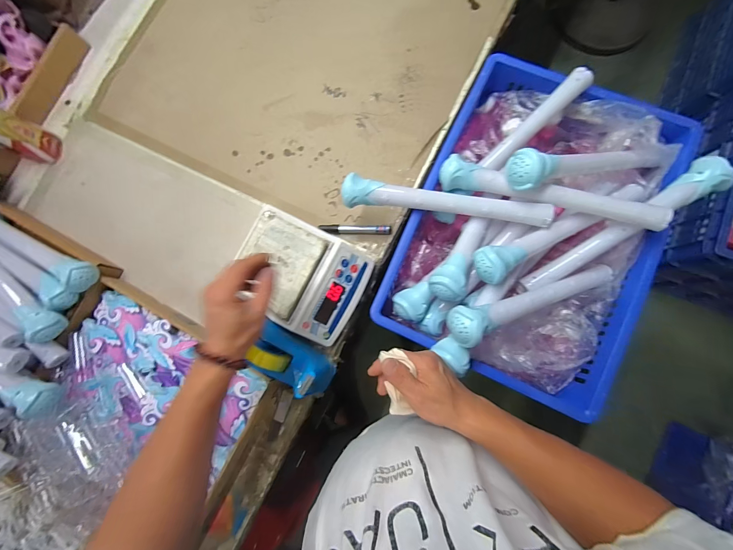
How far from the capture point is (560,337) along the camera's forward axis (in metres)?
0.491

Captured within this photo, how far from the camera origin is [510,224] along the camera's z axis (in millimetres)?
500

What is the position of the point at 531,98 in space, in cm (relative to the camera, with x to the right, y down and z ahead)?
(28.2, -30.3, 53.6)

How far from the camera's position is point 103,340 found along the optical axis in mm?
563

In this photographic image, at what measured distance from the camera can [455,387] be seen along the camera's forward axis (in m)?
0.336

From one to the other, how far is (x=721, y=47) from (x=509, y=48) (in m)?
0.742

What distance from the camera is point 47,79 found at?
65.9 centimetres

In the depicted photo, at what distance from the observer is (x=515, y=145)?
50.1cm

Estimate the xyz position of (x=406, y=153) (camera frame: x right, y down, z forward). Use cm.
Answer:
(7.7, -23.6, 60.8)

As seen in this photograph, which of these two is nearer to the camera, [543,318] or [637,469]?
[543,318]

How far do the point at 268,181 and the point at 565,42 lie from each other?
1.605 metres

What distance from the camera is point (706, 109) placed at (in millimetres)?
1044

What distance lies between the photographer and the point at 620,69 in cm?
137.0

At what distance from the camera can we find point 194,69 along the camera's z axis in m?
0.655

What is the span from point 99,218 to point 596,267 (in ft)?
3.137

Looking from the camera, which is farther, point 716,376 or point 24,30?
point 716,376

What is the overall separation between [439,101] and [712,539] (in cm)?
68.0

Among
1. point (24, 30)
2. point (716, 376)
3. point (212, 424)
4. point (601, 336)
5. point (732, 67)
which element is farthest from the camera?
point (716, 376)

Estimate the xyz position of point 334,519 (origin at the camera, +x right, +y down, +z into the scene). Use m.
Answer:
(-0.030, 0.235, 0.301)

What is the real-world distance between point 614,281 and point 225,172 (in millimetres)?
732

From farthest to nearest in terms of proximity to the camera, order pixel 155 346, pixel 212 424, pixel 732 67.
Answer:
pixel 732 67, pixel 155 346, pixel 212 424

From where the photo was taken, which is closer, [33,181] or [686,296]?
[33,181]

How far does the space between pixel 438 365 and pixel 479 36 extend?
2.186ft
